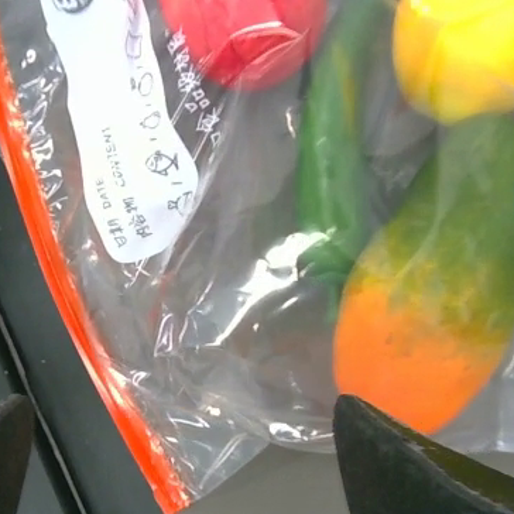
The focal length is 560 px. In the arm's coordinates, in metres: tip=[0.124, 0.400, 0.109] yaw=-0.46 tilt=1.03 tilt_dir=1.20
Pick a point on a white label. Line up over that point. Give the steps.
White label: at (141, 175)
Going straight down, the gripper lands at: (214, 411)
Offset right in the image ≈ -0.025 m
Offset up in the image ≈ 0.091 m
Image right, in the arm's axes = (cos(yaw), sin(yaw)) = (cos(-0.46), sin(-0.46)) = (0.896, -0.444)
Image up, in the arm's axes = (-sin(yaw), cos(yaw)) = (0.444, 0.896)
Move = offset right × image right + offset up × image up = -0.025 × (0.896, -0.444) + 0.091 × (0.444, 0.896) = (0.018, 0.093) m
New position = tip + move = (0.124, 0.400) + (0.018, 0.093) = (0.142, 0.493) m
Distance to move = √(0.018² + 0.093²) = 0.095 m
Already lined up (within 0.02 m)? 0.095 ≥ 0.02, so no
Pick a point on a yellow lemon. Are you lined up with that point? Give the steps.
Yellow lemon: at (476, 51)
Going straight down, the gripper lands at: (214, 411)
Offset right in the image ≈ 0.099 m
Offset up in the image ≈ 0.127 m
Image right, in the arm's axes = (cos(yaw), sin(yaw)) = (cos(-0.46), sin(-0.46)) = (0.896, -0.444)
Image up, in the arm's axes = (-sin(yaw), cos(yaw)) = (0.444, 0.896)
Move = offset right × image right + offset up × image up = 0.099 × (0.896, -0.444) + 0.127 × (0.444, 0.896) = (0.145, 0.070) m
New position = tip + move = (0.124, 0.400) + (0.145, 0.070) = (0.269, 0.470) m
Distance to move = √(0.145² + 0.070²) = 0.161 m
Lined up (within 0.02 m)? 0.161 ≥ 0.02, so no
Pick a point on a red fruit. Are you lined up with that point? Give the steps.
Red fruit: at (250, 37)
Going straight down, the gripper lands at: (214, 411)
Offset right in the image ≈ 0.018 m
Offset up in the image ≈ 0.139 m
Image right, in the arm's axes = (cos(yaw), sin(yaw)) = (cos(-0.46), sin(-0.46)) = (0.896, -0.444)
Image up, in the arm's axes = (-sin(yaw), cos(yaw)) = (0.444, 0.896)
Move = offset right × image right + offset up × image up = 0.018 × (0.896, -0.444) + 0.139 × (0.444, 0.896) = (0.078, 0.117) m
New position = tip + move = (0.124, 0.400) + (0.078, 0.117) = (0.202, 0.517) m
Distance to move = √(0.078² + 0.117²) = 0.141 m
Lined up (within 0.02 m)? 0.141 ≥ 0.02, so no
